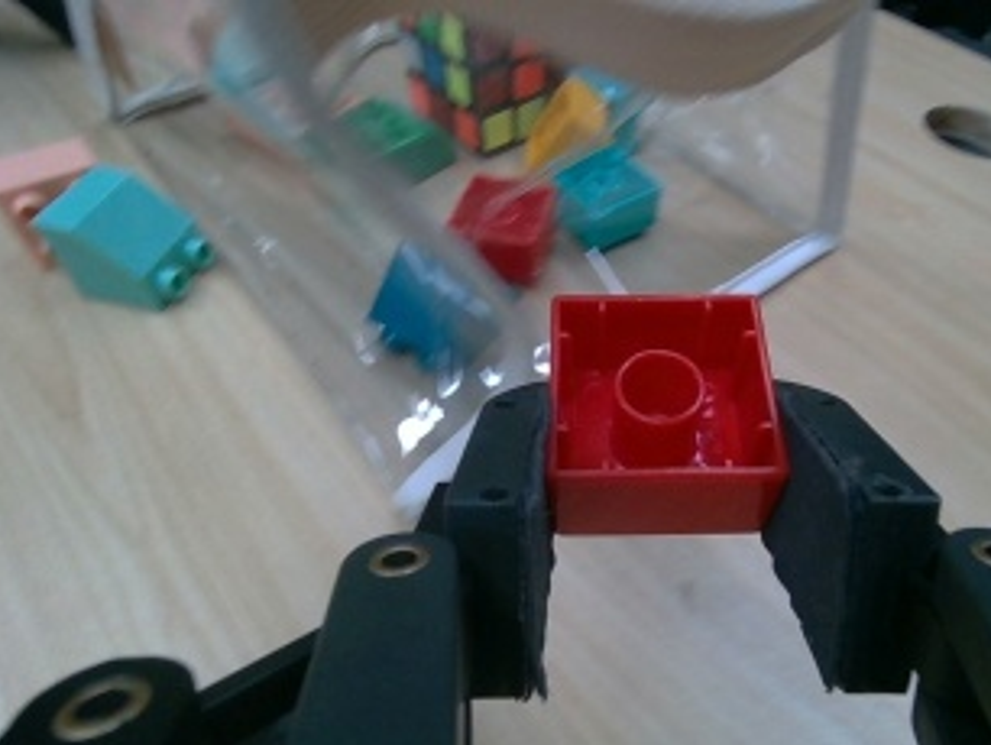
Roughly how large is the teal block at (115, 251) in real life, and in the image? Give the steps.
Actual size ≈ 4.1 cm
Endpoints: (78, 289), (167, 199)
Size in pixels = √((167 - 78)² + (289 - 199)²) = 127 px
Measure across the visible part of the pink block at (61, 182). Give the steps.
Actual size ≈ 3.2 cm
Endpoints: (10, 219), (94, 159)
Size in pixels = √((94 - 10)² + (219 - 159)²) = 103 px
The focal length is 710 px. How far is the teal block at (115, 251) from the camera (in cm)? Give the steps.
Distance from the camera = focal length × actual size / size in pixels = 710 × 4.1 / 127 = 22.9 cm
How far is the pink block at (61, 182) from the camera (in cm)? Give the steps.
Distance from the camera = focal length × actual size / size in pixels = 710 × 3.2 / 103 = 22.1 cm
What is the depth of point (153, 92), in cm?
30.1
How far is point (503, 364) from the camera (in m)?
0.23
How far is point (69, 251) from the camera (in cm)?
21.7
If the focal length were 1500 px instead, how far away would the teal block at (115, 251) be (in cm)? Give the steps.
Distance from the camera = focal length × actual size / size in pixels = 1500 × 4.1 / 127 = 48.4 cm
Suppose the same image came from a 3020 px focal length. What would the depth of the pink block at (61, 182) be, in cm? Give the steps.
Distance from the camera = focal length × actual size / size in pixels = 3020 × 3.2 / 103 = 93.8 cm
